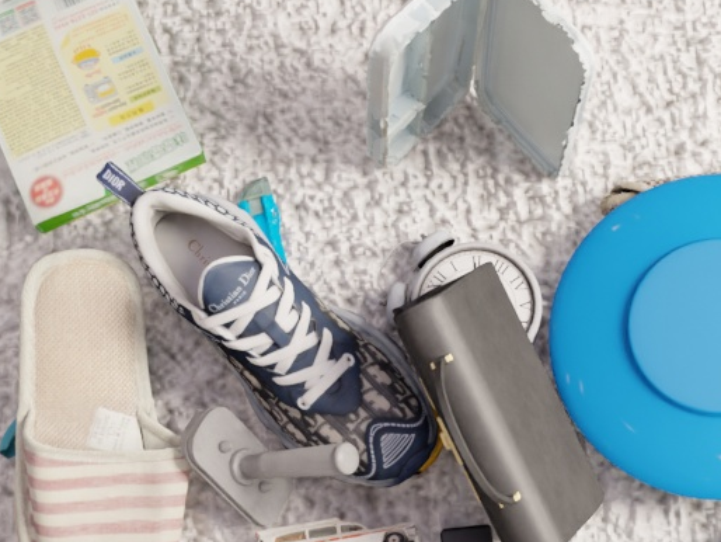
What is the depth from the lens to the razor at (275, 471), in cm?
82.4
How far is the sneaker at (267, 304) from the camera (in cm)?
83.0
